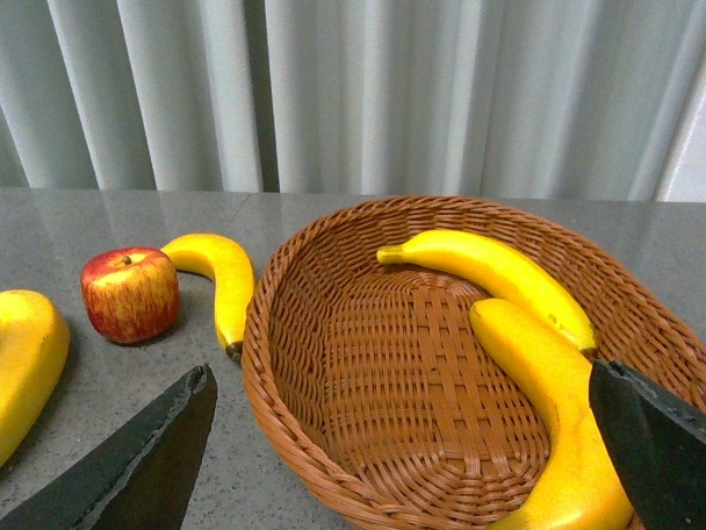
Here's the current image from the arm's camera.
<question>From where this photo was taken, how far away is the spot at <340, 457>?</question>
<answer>25.2 centimetres</answer>
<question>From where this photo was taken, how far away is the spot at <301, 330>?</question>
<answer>32.5 centimetres</answer>
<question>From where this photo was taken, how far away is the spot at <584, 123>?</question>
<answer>60.8 centimetres</answer>
